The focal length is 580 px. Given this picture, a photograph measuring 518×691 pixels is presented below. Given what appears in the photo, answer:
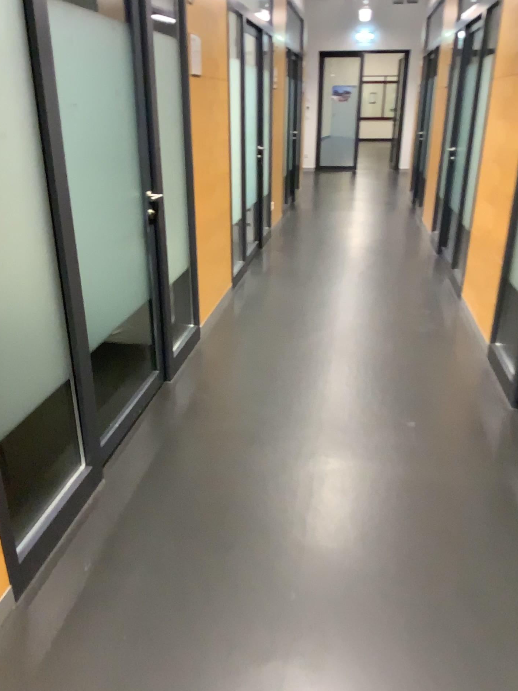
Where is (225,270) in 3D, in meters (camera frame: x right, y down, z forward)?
(-0.24, -0.54, 4.11)

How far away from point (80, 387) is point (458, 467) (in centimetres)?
158

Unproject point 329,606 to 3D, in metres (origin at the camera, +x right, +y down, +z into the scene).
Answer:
(0.22, 0.80, 1.78)

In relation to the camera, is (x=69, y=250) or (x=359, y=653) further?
(x=69, y=250)

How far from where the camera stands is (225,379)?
3206 millimetres

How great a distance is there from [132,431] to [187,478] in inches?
17.5

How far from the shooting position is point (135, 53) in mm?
2515

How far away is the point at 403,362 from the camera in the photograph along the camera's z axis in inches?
134

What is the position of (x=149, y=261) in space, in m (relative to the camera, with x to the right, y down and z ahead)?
(-0.55, -0.42, 2.86)

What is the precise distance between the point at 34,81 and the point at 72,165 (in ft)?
1.01

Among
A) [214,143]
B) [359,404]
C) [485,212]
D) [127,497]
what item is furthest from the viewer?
[485,212]

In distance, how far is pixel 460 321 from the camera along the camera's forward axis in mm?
4045

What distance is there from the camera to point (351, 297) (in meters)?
4.56

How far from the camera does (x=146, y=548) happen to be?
6.58 ft

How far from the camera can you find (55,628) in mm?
1706

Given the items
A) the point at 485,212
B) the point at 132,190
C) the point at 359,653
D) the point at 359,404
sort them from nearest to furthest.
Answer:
the point at 359,653 → the point at 132,190 → the point at 359,404 → the point at 485,212

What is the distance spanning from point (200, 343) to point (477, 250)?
1.98 meters

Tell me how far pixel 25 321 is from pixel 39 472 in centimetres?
79

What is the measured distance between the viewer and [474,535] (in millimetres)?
2073

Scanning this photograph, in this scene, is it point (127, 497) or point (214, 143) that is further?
point (214, 143)

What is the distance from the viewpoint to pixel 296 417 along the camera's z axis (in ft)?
9.30

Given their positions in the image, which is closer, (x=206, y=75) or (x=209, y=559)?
(x=209, y=559)

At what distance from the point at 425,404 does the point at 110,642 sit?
6.20 ft
